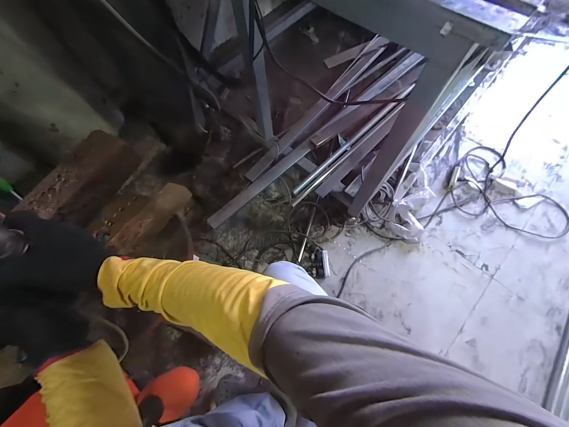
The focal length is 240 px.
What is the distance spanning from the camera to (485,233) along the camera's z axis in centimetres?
114.4

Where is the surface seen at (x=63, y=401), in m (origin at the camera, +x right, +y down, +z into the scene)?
(-0.297, 0.252, 0.324)

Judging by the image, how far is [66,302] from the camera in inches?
16.79

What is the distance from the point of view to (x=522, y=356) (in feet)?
3.140

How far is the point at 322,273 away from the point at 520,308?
2.782 ft

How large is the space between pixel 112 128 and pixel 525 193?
2.088 meters

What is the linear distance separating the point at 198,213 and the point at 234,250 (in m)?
0.265

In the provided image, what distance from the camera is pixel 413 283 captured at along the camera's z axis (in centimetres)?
105.5

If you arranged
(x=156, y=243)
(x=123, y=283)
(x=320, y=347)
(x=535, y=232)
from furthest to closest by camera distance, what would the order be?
(x=535, y=232), (x=156, y=243), (x=123, y=283), (x=320, y=347)

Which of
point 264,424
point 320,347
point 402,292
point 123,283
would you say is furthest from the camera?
point 402,292

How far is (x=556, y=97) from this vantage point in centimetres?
146.6

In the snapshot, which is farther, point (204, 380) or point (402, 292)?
point (402, 292)

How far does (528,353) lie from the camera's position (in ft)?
3.150

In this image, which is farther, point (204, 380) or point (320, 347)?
point (204, 380)

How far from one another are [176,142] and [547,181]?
74.55 inches

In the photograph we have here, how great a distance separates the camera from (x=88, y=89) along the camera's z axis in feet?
3.522

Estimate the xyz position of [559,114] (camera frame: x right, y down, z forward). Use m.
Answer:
(1.623, -0.585, 1.426)

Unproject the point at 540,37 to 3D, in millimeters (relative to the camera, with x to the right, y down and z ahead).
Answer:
(1768, -1210, 1665)

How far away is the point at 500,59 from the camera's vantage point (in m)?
1.535

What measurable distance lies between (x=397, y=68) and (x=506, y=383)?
57.74 inches

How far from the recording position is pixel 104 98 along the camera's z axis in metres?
1.145

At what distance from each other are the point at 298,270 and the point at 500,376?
38.76 inches
